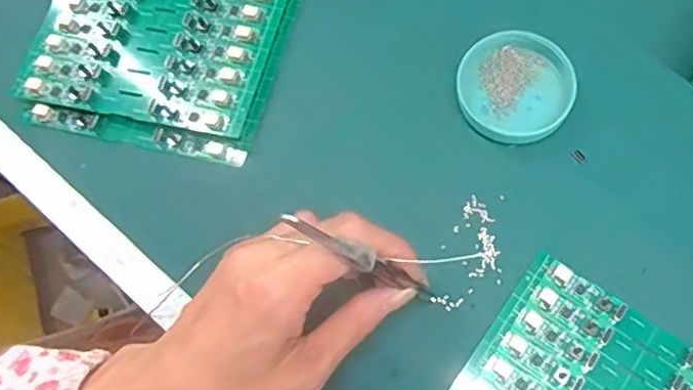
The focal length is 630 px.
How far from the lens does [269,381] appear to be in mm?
271

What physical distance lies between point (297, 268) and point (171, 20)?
0.198 m

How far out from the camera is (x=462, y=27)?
373 millimetres

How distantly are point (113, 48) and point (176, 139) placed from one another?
0.222ft

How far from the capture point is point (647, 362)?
0.949 ft

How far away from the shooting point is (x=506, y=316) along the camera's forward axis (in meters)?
0.308

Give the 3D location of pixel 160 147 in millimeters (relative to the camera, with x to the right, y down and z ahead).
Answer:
(-101, -27, 368)

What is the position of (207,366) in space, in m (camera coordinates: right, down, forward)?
(-0.054, 0.070, 0.267)

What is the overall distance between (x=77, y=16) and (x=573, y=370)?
0.340 meters

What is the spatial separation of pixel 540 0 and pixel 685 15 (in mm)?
87

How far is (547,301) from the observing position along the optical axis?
12.03 inches

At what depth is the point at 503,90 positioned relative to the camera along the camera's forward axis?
1.134 feet

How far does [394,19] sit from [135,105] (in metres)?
0.156

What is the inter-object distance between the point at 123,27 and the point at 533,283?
10.83 inches

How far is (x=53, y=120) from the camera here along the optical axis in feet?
1.259

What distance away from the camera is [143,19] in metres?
0.386

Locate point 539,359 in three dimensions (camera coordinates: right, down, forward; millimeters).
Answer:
(96, 81, 298)

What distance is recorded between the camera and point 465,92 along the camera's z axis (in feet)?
1.137
